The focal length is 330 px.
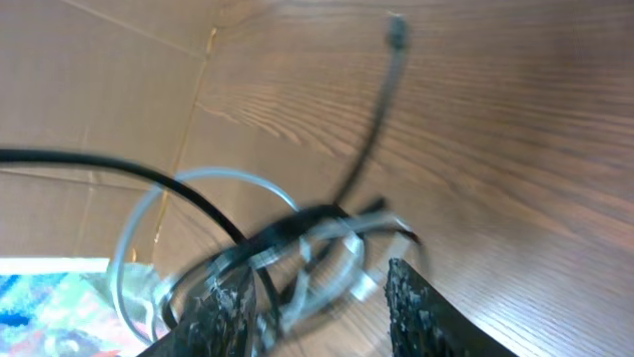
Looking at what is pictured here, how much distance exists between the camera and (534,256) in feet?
0.815

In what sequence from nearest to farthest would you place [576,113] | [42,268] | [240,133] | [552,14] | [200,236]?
[576,113], [552,14], [240,133], [200,236], [42,268]

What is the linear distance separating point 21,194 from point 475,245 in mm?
913

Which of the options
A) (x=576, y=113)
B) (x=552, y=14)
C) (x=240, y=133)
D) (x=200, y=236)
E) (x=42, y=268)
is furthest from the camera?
(x=42, y=268)

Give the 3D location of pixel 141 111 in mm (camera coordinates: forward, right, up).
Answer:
(815, -445, 169)

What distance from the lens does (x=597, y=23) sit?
0.245 m

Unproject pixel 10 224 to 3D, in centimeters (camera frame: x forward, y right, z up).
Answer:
(72.2, -69.4, -10.3)

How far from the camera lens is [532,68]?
272 mm

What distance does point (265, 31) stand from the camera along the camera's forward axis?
25.12 inches

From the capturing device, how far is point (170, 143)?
877 mm

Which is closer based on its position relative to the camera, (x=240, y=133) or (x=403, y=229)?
(x=403, y=229)

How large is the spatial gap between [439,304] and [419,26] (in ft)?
1.210

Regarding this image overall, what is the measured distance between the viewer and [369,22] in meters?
0.427

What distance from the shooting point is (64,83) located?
0.707 meters

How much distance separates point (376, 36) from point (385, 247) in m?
0.262

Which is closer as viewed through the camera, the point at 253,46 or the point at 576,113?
the point at 576,113

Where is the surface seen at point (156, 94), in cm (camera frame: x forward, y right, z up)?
(82.5, -41.2, 21.5)

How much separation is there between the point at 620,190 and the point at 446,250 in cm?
13.1

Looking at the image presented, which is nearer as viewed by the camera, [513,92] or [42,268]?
[513,92]

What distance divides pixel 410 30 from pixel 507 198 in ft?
0.724

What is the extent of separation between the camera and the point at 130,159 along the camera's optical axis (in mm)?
831

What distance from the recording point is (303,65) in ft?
1.711

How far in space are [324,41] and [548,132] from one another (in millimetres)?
339
